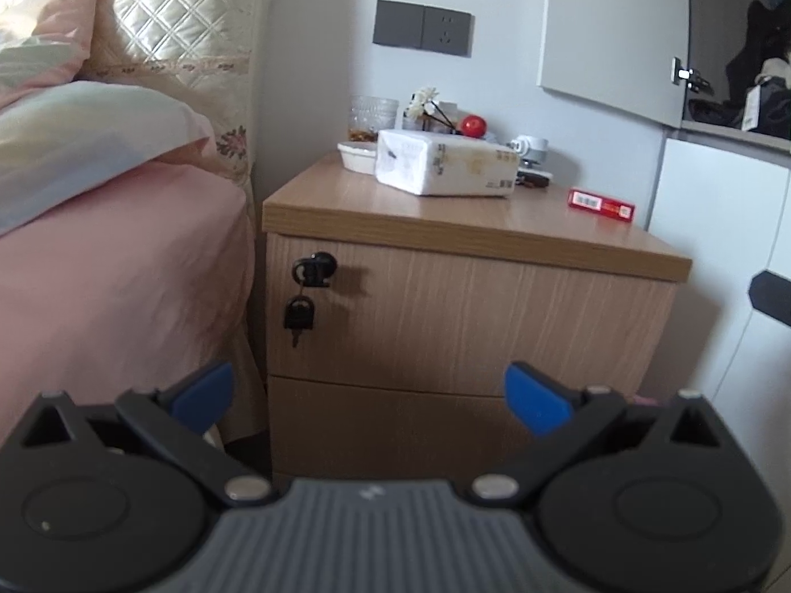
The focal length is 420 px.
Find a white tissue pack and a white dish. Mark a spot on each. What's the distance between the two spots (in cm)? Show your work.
White tissue pack: at (414, 161), depth ~ 39.4 cm
White dish: at (357, 156), depth ~ 49.2 cm
Gap in the image plane ~ 6.6 cm
Depth gap = 49.2 - 39.4 = 9.8 cm
Distance = sqrt(gap in the image plane**2 + depth gap**2) = sqrt(6.6**2 + 9.8**2) = 11.8 cm
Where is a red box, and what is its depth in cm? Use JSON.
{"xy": [582, 200], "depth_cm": 46.5}
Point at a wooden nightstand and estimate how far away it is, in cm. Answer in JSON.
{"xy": [443, 290], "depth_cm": 35.0}
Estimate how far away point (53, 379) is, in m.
0.19
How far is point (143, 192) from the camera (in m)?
0.39
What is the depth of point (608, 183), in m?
0.77
